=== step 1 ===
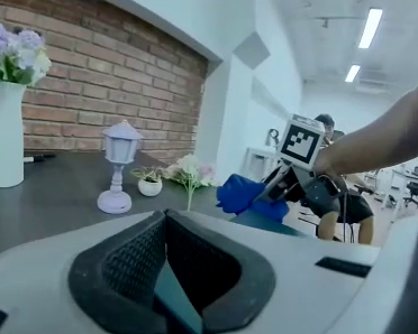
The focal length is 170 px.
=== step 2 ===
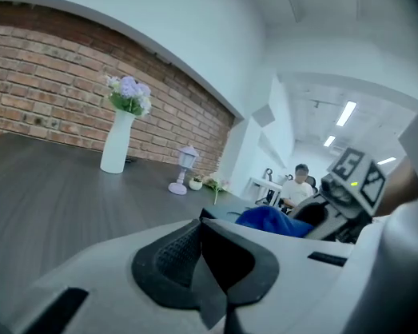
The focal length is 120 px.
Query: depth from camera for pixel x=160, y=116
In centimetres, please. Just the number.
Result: 72.5
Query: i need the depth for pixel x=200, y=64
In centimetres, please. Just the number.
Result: 65.4
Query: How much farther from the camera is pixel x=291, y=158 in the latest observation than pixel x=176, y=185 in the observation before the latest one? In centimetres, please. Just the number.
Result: 402.3
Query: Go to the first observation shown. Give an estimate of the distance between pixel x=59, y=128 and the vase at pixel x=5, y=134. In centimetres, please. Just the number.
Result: 34.1
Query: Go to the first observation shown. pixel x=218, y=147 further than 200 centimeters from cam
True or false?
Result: false
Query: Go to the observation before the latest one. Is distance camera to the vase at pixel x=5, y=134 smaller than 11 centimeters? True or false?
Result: false
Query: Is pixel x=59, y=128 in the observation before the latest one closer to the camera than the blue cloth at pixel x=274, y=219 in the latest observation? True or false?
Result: false
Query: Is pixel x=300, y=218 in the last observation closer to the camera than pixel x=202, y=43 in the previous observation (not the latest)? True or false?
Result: true
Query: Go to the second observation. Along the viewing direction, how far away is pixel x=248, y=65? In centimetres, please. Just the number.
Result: 102.2
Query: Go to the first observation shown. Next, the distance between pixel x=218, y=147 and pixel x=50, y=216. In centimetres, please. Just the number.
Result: 102.6
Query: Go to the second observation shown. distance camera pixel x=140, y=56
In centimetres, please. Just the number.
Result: 48.0
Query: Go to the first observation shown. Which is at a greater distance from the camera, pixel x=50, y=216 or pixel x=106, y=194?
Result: pixel x=106, y=194
